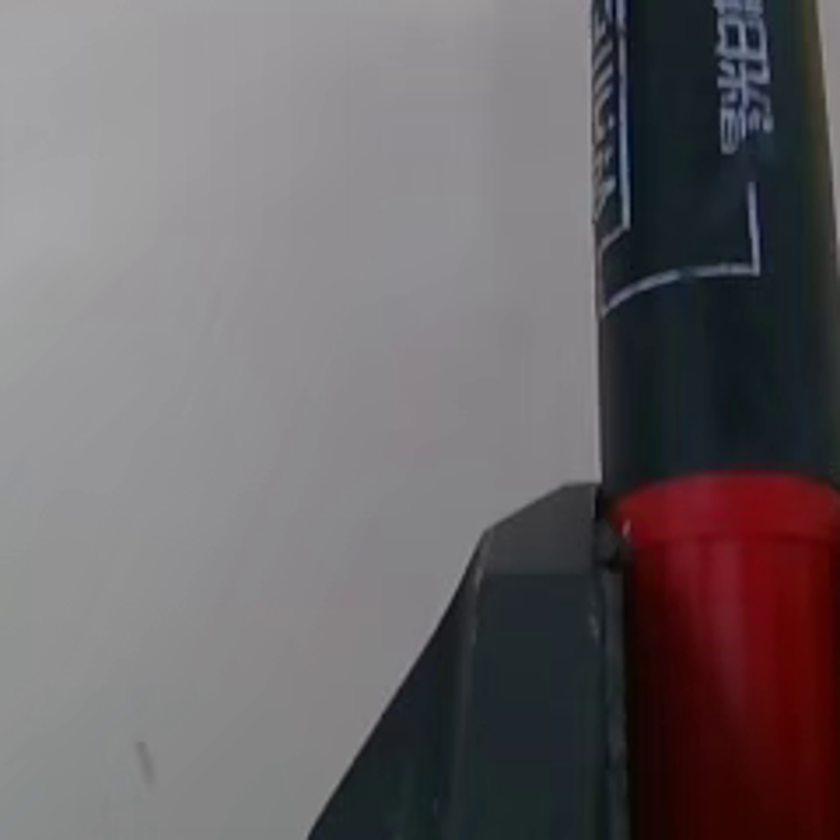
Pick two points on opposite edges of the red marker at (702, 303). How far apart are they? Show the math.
Actual size ≈ 1.6 cm
Edges: (600, 308), (837, 298)
Size in pixels = √((837 − 600)² + (308 − 298)²) = 237 px
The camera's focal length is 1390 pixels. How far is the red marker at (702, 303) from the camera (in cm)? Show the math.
Distance = focal length × actual size / size in pixels = 1390 × 1.6 / 237 = 9.4 cm
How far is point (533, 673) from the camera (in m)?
0.069
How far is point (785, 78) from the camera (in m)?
0.100
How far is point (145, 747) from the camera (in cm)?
9.7
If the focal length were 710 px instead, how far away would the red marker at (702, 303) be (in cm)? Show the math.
Distance = focal length × actual size / size in pixels = 710 × 1.6 / 237 = 4.8 cm
